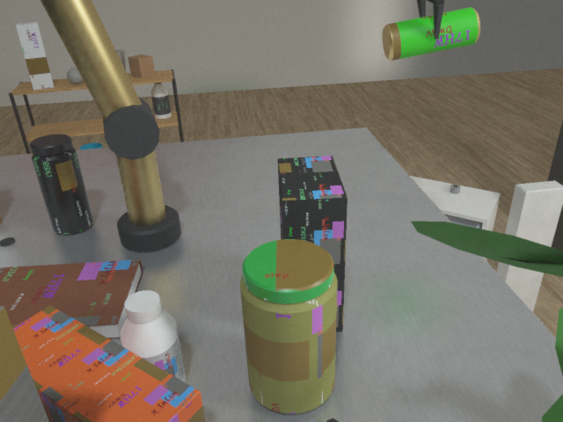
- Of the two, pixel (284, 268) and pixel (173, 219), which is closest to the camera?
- pixel (284, 268)
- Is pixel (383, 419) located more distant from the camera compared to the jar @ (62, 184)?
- no
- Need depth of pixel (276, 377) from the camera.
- 41.7 cm
